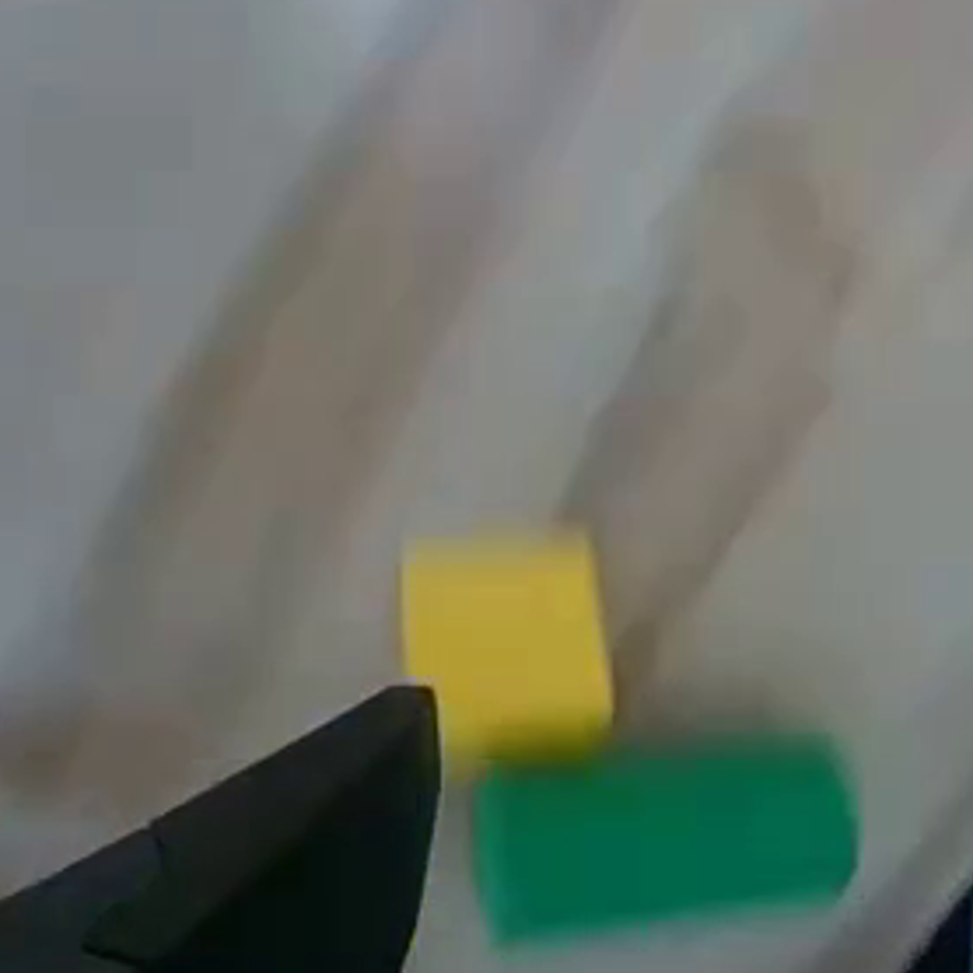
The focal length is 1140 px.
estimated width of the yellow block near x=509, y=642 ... 1.2 inches
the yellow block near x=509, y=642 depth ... 6.9 inches
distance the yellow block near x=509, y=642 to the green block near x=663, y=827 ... 1.5 inches
